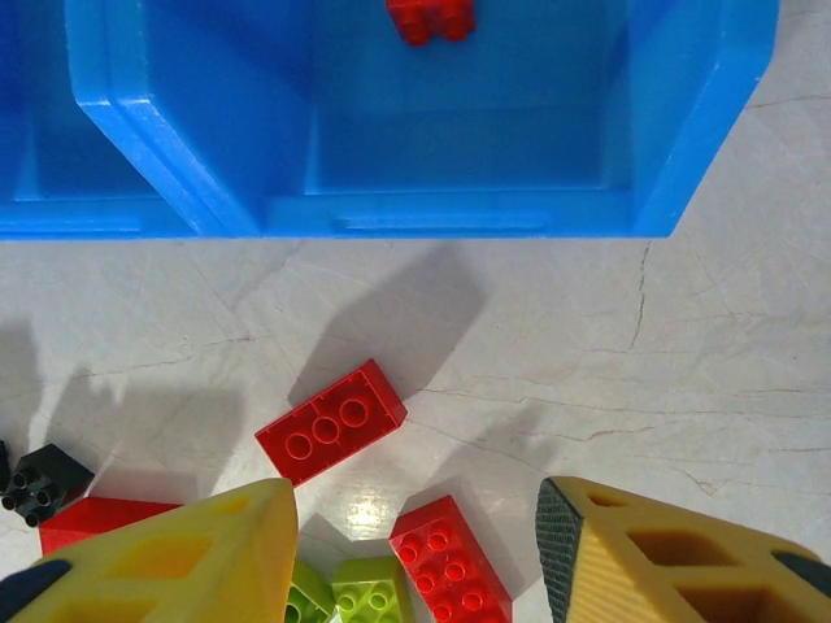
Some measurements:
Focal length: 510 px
<question>Could you check whether the red block located at [359, 409] is right or left of the gripper in this image?</question>
<answer>Left</answer>
<question>The red lego located at [434, 544] needs to end up where the red block located at [359, 409] is; how far left/right, up/down and forward/back should it go by the camera's axes?</question>
<answer>Left 3.4 centimetres; up 6.1 centimetres; forward 0.2 centimetres</answer>
